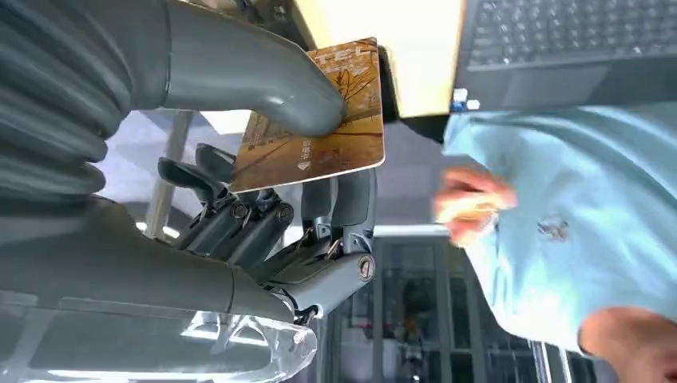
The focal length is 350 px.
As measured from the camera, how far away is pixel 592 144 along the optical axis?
55.0 centimetres

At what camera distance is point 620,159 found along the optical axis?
0.531 meters

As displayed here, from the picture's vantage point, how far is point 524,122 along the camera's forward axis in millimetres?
601

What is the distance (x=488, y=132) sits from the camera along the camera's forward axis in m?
0.632

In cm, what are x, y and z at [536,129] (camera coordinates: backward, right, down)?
(-58.9, 34.0, -11.1)

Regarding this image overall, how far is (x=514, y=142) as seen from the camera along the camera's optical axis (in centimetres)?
60.8

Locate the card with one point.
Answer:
(351, 145)

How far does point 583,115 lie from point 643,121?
82mm

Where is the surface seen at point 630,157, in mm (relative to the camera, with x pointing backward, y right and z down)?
(-527, 449, -56)

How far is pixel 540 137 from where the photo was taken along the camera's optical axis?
587 mm

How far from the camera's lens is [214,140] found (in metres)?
2.171

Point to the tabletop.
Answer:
(414, 49)

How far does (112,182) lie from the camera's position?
276.2cm
